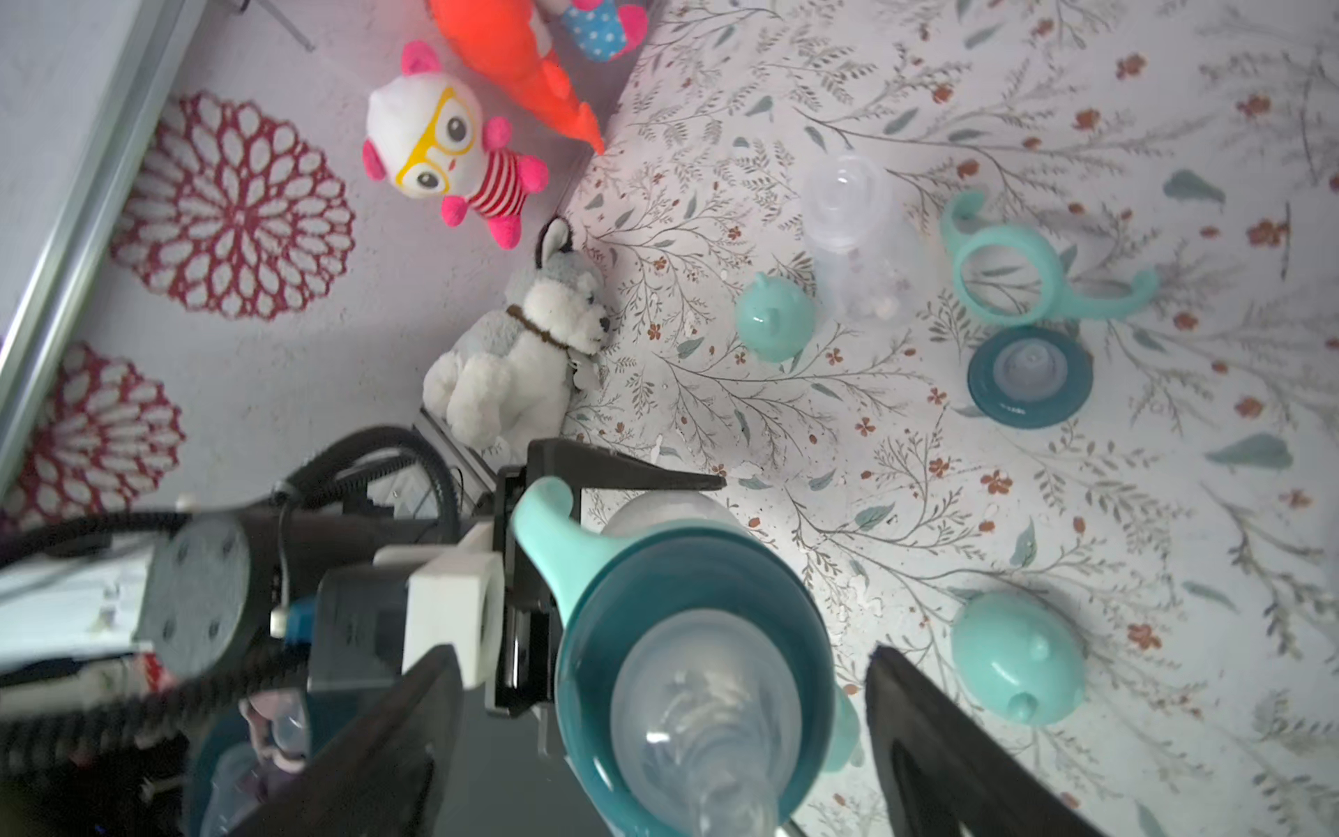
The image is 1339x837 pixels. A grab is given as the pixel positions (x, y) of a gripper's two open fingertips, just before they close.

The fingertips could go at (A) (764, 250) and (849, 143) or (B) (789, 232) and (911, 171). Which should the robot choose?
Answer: B

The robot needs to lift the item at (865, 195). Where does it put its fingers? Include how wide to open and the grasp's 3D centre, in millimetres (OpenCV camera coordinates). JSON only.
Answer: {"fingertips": [[794, 258], [918, 197]], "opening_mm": 78, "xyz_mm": [122, -109, 302]}

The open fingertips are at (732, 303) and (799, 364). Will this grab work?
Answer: Yes

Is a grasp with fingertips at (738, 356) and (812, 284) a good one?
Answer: No

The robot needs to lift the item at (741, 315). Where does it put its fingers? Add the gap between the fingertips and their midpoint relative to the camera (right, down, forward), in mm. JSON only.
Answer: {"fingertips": [[748, 359], [793, 277]], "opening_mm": 77, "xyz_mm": [95, -76, 417]}

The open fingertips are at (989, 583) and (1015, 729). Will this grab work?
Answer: Yes

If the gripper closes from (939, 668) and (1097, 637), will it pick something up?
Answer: Yes

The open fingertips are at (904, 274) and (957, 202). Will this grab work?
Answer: No

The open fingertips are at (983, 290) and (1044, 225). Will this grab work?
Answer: Yes

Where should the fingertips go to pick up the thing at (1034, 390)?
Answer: [[986, 302], [1045, 218]]

